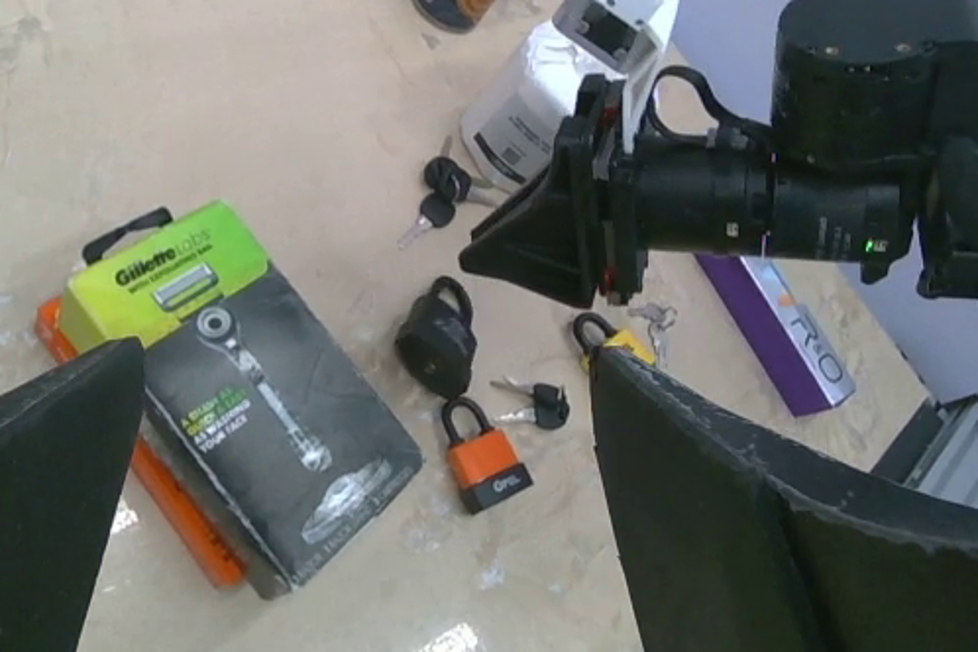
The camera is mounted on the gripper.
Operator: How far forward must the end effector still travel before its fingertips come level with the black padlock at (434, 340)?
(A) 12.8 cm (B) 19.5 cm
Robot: B
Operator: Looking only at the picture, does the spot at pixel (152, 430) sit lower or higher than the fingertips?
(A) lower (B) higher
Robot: A
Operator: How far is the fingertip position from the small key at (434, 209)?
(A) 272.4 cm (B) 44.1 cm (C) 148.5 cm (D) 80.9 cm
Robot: B
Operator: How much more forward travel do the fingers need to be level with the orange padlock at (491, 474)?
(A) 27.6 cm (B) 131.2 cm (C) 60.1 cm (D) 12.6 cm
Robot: D
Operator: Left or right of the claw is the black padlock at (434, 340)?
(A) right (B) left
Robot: A
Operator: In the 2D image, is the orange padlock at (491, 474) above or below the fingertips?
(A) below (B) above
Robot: A
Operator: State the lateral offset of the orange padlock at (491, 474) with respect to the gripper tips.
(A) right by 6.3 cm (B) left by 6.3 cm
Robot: A
